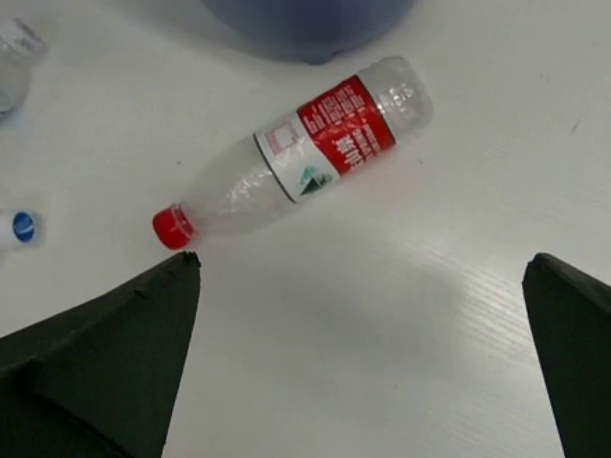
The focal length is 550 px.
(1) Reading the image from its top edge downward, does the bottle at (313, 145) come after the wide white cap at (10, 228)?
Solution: no
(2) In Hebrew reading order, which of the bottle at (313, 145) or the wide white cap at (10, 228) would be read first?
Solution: the bottle
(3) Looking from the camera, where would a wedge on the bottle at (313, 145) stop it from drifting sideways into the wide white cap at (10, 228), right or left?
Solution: left
